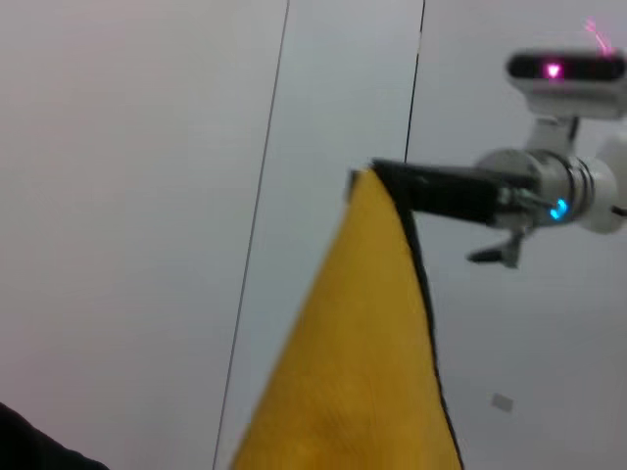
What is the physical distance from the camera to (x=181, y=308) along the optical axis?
0.56 m

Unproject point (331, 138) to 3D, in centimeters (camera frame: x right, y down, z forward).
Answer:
(3.1, -12.7, 76.0)

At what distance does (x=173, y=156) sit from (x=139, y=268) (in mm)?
108

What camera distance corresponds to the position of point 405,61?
925 millimetres

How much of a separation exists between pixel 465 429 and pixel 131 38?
25.98 inches

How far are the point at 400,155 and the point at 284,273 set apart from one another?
33.4cm

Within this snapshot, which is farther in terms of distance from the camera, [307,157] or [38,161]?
[307,157]

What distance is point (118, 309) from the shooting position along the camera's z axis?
497 millimetres

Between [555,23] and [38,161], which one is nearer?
[38,161]

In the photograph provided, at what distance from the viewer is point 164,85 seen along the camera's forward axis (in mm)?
533

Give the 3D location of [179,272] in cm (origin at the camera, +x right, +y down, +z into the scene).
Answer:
(-11.8, 3.3, 55.3)

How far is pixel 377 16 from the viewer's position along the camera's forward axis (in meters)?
0.85

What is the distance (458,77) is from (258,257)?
0.48 meters

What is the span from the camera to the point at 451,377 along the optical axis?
857mm

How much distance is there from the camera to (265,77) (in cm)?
64.8

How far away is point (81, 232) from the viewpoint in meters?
0.47

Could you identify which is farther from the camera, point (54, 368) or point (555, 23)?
point (555, 23)

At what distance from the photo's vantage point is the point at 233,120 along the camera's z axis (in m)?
0.61

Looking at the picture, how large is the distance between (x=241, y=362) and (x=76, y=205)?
9.89 inches

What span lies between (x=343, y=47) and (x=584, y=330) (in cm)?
48.9

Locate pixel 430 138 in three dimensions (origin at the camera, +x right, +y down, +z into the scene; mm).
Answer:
(191, -154, 926)
